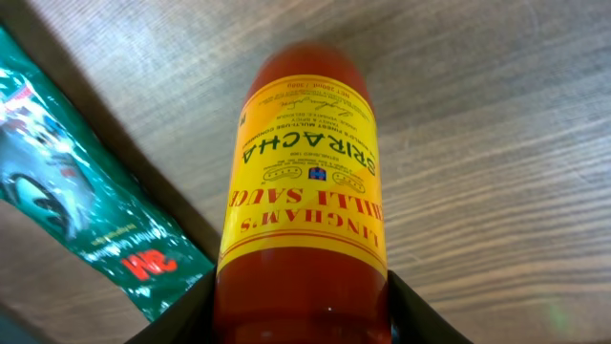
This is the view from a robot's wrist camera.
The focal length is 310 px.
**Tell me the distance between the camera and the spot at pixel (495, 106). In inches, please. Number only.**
7.0

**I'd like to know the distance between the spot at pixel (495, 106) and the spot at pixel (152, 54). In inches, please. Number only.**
8.4

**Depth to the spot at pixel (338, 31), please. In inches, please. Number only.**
6.8

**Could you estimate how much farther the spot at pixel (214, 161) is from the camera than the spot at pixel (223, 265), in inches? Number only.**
5.9

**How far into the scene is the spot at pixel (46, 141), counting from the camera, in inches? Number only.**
8.6

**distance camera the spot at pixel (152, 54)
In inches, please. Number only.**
7.8

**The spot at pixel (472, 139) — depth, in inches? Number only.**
7.5

